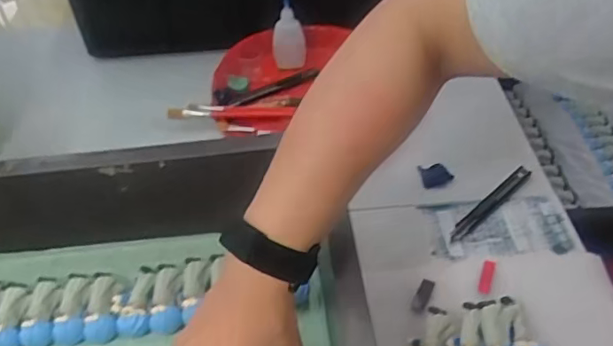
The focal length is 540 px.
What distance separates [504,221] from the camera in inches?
22.69

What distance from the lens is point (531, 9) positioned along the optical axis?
0.266 m

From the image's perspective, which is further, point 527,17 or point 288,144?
point 288,144

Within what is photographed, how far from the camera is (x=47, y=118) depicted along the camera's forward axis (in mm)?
712

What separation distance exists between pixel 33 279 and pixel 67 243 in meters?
0.048

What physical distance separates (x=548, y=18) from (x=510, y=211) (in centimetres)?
35.8

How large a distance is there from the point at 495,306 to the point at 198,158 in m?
0.286

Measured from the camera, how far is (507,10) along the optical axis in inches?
10.79

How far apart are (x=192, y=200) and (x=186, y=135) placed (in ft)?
0.543

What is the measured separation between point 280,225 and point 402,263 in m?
0.240

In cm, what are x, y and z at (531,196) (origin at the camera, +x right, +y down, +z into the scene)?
(24.7, 2.6, 59.7)

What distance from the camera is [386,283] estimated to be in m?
0.536

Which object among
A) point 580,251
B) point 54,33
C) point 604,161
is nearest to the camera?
point 580,251

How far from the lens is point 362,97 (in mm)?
327

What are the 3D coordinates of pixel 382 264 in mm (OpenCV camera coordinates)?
(76, 91, 543)

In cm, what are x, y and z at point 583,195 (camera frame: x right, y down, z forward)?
(44.1, 3.6, 86.7)

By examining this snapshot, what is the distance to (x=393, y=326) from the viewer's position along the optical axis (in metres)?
0.501

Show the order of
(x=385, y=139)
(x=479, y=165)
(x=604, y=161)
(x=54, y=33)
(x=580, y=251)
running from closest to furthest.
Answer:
(x=385, y=139) → (x=580, y=251) → (x=479, y=165) → (x=54, y=33) → (x=604, y=161)

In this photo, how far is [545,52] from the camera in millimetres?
271

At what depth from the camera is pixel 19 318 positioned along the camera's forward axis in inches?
19.17

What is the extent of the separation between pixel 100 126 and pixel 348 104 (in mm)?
493

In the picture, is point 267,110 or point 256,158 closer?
point 256,158

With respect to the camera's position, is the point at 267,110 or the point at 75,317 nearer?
the point at 75,317
